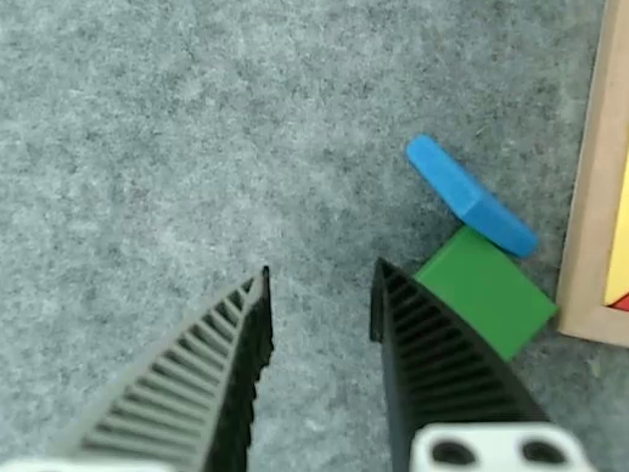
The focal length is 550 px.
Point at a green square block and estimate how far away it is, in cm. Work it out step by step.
Pixel: (467, 274)
Opposite edges: (441, 248), (534, 334)
Apparent size = √((534 − 441)² + (334 − 248)²) = 127 px
Physical size ≈ 3.6 cm
Depth = focal length × physical size ÷ apparent size = 550 × 3.6 ÷ 127 = 15.6 cm
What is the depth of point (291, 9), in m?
0.177
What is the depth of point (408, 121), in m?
0.174
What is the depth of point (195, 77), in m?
0.172
